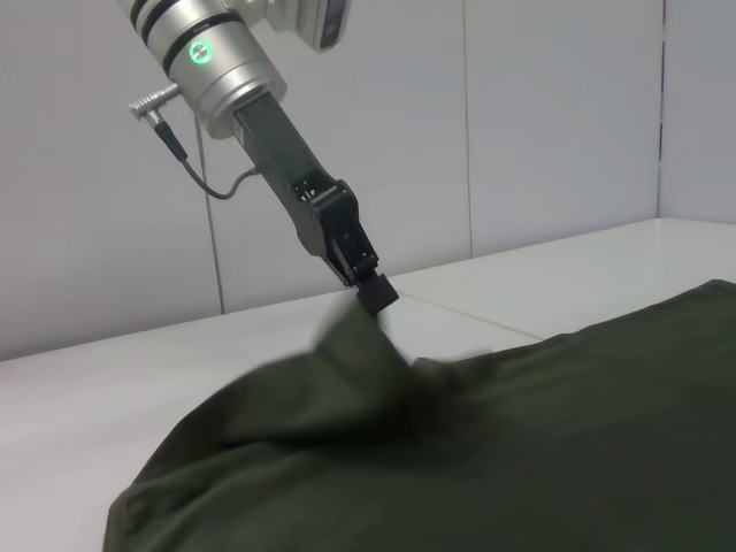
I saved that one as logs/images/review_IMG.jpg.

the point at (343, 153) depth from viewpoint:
0.906 meters
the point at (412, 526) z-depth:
0.368 meters
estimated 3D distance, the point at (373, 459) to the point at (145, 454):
0.166 meters
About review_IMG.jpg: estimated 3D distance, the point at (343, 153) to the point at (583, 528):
0.636 meters
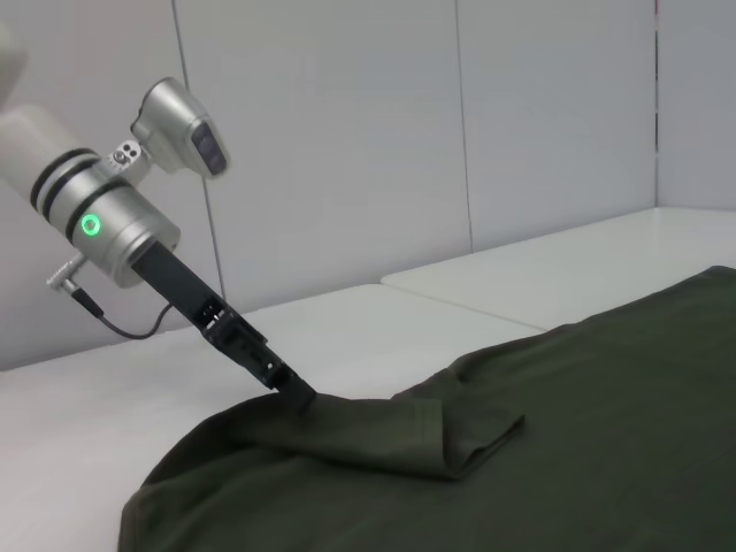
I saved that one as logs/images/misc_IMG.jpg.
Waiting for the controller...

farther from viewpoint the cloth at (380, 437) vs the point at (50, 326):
the point at (50, 326)
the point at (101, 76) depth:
0.746 meters
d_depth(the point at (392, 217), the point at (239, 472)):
0.536 meters
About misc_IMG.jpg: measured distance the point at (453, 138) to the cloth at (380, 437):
0.637 meters
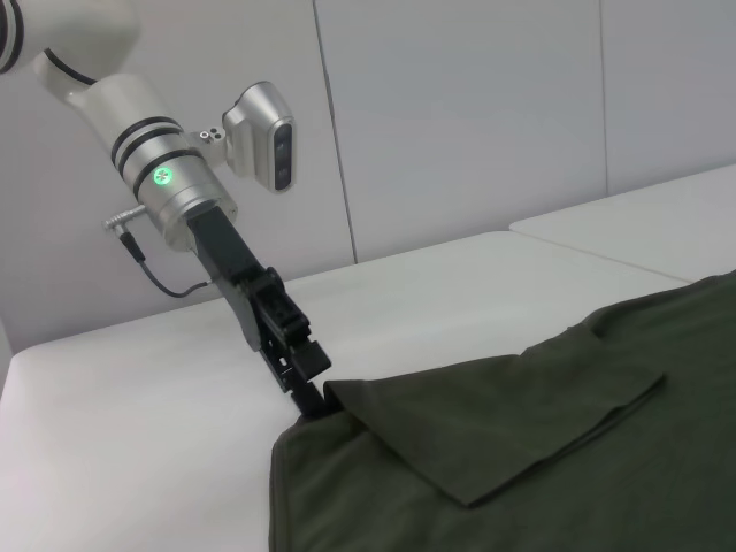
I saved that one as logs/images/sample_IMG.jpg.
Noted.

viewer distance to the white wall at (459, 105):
0.886 meters
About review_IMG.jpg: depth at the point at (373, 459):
0.439 meters
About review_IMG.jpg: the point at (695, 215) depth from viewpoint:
1.185 meters
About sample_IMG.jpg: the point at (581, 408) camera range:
0.434 meters
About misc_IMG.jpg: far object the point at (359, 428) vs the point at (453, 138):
the point at (453, 138)
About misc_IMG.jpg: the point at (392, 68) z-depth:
0.929 meters
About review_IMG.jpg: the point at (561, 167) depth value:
1.110 meters
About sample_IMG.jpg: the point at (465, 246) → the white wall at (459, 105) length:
0.181 meters
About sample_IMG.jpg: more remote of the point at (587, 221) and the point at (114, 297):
the point at (587, 221)
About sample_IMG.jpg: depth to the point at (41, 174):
0.722 meters
